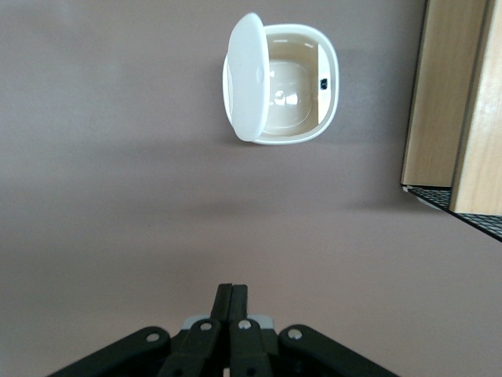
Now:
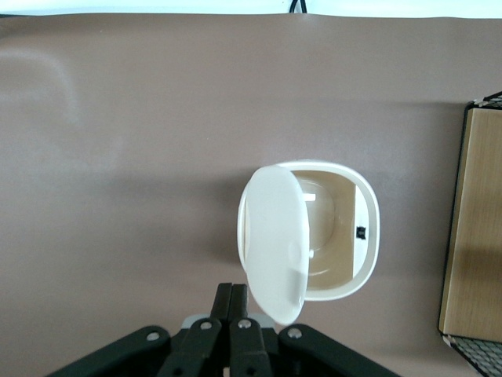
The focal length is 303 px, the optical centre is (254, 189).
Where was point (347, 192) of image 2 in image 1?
[314, 55]
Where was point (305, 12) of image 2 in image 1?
out of view
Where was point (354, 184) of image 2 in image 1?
[317, 43]
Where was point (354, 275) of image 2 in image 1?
[320, 121]
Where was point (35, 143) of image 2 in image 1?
[39, 50]
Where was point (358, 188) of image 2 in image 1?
[320, 46]
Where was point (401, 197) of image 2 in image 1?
[369, 71]
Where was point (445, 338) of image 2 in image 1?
[404, 187]
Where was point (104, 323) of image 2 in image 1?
[126, 204]
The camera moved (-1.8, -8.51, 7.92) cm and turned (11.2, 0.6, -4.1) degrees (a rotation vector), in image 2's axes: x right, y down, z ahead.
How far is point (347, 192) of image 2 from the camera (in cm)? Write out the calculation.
In image 1: (314, 55)
Lens distortion: small
With the camera's turn undone = (314, 55) rotated by (-11.2, -0.6, 4.1) degrees = (314, 125)
Parallax in y = 125 - 192 = -67 px
Pixels from centre = 125 - 189 = -64 px
Depth = (focal length · move down - pixels from centre · move ahead) / parallax = (303 · (-8.51) - (-64) · 7.92) / (-67) = (-2578.53 - (-506.88)) / (-67) = -2071.65 / (-67) = 30.9 cm
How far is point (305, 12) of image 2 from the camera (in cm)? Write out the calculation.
In image 1: out of view, so can't triangulate
Estimated depth ≈ 40.9 cm
